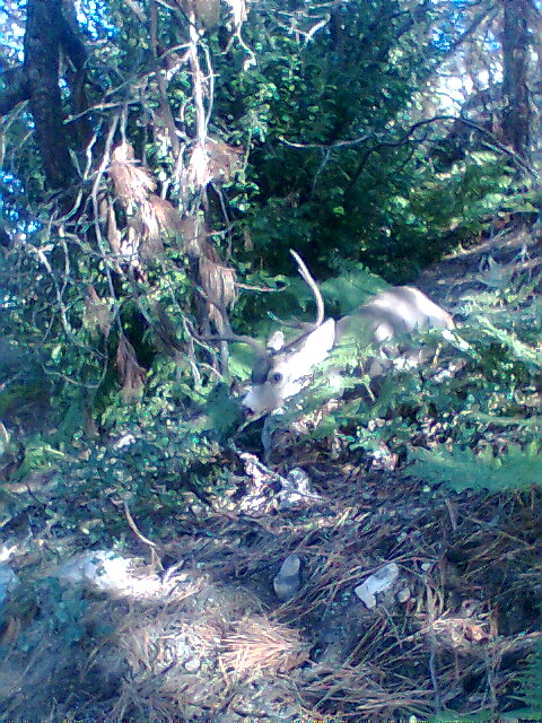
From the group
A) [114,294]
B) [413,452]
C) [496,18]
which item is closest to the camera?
[413,452]

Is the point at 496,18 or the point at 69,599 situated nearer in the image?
the point at 69,599

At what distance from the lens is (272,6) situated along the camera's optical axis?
525cm

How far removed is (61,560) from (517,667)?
221 cm

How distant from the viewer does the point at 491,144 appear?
552cm

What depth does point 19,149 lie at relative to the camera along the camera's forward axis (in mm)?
5324

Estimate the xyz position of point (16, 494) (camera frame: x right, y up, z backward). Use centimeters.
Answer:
(-160, -84, -422)

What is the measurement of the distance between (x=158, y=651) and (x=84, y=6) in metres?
4.70

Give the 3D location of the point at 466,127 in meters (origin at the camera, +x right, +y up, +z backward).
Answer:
(1.78, 2.13, -6.10)

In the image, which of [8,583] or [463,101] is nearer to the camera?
[8,583]

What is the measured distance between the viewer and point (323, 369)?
149 inches

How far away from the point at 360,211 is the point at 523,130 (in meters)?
1.41

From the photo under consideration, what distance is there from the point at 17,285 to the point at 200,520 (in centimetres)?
276

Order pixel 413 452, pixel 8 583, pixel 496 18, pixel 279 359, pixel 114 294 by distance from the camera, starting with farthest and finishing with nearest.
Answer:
pixel 496 18 > pixel 114 294 > pixel 279 359 > pixel 8 583 > pixel 413 452

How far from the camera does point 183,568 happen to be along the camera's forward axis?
10.7 ft

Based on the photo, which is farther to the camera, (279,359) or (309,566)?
(279,359)

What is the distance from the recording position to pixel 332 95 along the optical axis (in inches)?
226

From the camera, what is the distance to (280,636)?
8.93ft

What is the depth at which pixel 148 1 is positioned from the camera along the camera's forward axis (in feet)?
15.6

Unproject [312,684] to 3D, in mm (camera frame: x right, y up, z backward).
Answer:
(152, -1189, -2471)

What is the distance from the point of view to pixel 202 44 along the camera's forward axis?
178 inches

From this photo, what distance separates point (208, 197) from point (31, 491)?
8.73 ft

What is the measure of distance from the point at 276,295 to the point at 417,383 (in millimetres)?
2077
